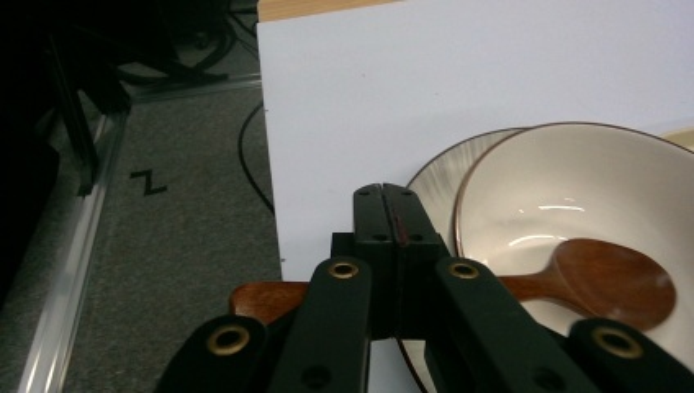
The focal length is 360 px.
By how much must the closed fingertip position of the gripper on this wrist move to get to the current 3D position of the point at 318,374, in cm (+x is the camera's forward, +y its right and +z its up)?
(-6.1, -1.5, -2.0)

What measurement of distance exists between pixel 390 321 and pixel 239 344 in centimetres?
3.9

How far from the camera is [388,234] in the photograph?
0.087 metres

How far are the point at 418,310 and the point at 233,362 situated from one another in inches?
1.80

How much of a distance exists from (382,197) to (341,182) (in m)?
0.123

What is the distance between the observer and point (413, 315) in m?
0.084

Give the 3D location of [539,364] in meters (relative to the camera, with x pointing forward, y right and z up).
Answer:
(0.052, 0.029, -0.025)

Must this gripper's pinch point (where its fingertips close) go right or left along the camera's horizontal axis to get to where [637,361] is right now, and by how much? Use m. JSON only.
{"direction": "right", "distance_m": 0.035}

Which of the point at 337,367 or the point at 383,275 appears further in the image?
the point at 383,275

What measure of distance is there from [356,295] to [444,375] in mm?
25

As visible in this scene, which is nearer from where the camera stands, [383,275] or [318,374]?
[318,374]

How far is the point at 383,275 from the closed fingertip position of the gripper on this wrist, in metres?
0.031

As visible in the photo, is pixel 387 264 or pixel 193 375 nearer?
pixel 193 375

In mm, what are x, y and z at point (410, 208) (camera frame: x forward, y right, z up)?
(104, 19, -4)

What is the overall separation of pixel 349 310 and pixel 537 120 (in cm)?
25.7

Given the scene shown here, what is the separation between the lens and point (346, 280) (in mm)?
72

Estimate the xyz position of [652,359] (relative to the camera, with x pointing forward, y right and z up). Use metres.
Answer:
(0.056, 0.048, -0.026)

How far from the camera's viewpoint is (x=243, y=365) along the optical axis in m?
0.053

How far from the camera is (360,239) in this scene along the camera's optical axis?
8.5 centimetres

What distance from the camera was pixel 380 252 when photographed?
0.277 feet

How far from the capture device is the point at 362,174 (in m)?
0.246

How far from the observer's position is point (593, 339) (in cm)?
5.8

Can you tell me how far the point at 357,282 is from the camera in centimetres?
7.1
